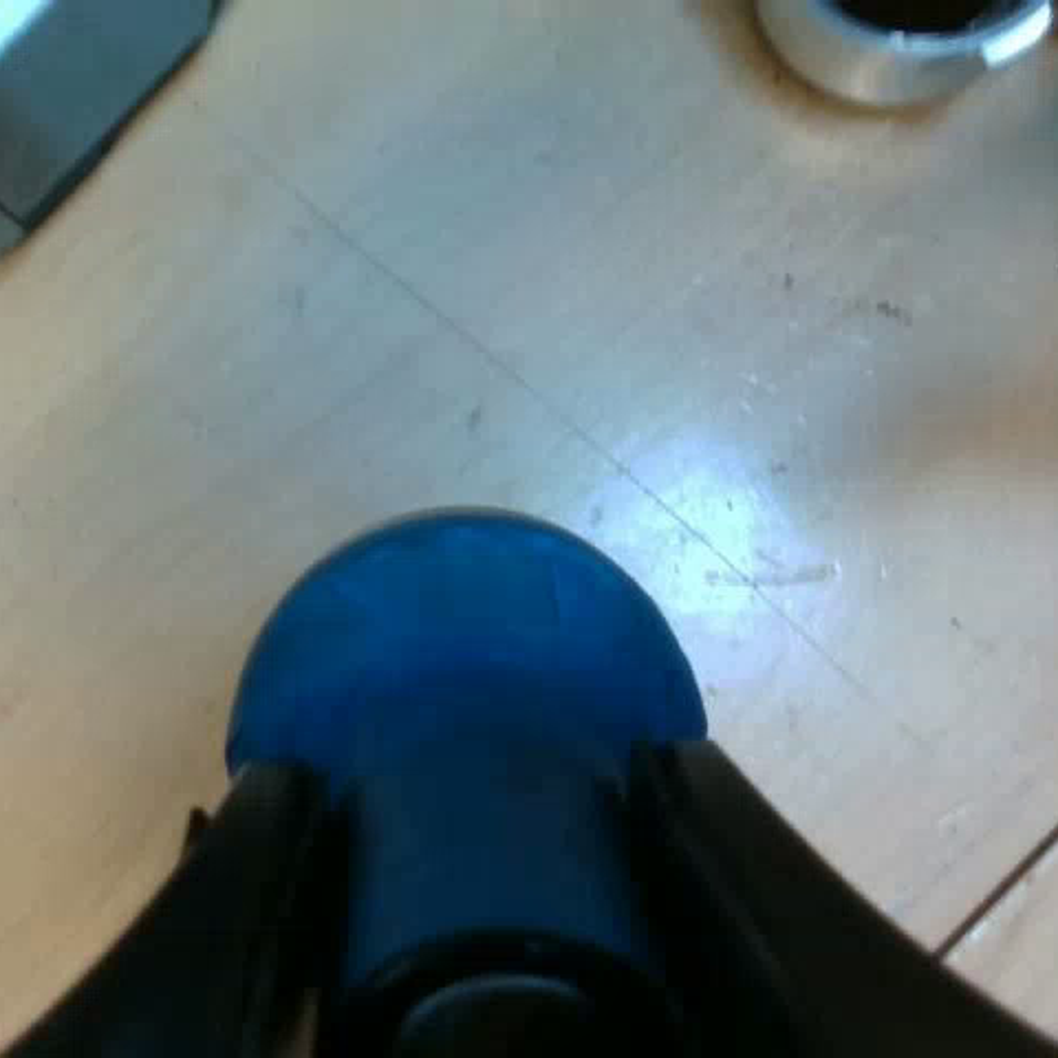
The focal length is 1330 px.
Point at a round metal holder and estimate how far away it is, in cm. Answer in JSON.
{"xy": [904, 47], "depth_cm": 25.1}
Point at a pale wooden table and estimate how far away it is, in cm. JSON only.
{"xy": [45, 664], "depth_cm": 28.7}
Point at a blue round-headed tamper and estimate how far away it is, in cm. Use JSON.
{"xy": [466, 664], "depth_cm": 12.5}
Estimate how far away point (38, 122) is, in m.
0.260
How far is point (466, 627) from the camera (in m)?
0.129
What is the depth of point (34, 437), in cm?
29.0
